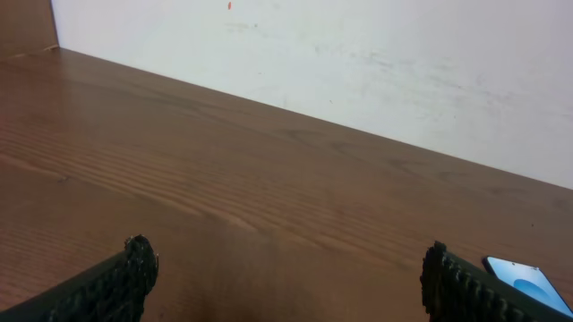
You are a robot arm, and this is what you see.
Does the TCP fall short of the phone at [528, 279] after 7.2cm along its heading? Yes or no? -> Yes
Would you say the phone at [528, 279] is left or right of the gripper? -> Right
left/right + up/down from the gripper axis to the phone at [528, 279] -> Right by 29.1cm, down by 20.9cm
